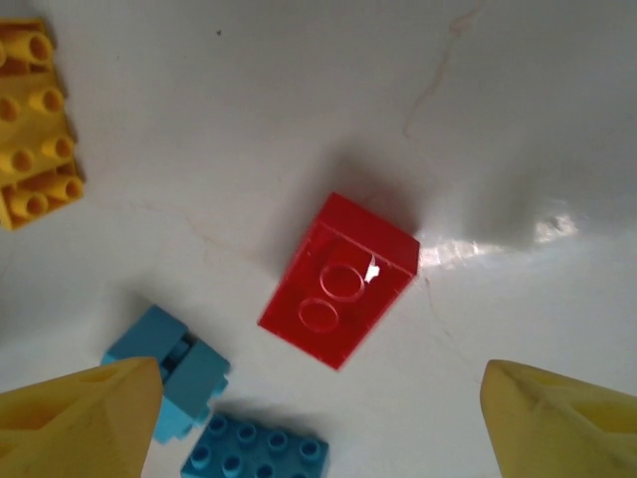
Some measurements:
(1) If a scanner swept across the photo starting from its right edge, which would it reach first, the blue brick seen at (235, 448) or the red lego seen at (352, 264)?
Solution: The red lego.
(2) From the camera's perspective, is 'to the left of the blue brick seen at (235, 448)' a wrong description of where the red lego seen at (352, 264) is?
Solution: Yes.
